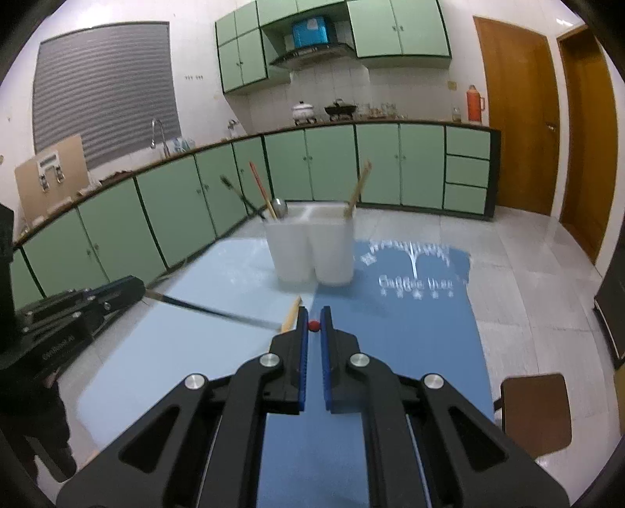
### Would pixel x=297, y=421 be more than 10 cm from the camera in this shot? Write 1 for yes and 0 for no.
1

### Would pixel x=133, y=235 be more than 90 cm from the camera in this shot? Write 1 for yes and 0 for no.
1

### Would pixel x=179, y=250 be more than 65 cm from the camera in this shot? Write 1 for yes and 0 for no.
1

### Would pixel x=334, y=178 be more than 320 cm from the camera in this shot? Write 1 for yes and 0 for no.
0

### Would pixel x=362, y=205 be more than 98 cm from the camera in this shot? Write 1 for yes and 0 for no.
1

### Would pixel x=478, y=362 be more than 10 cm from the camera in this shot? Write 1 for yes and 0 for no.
1

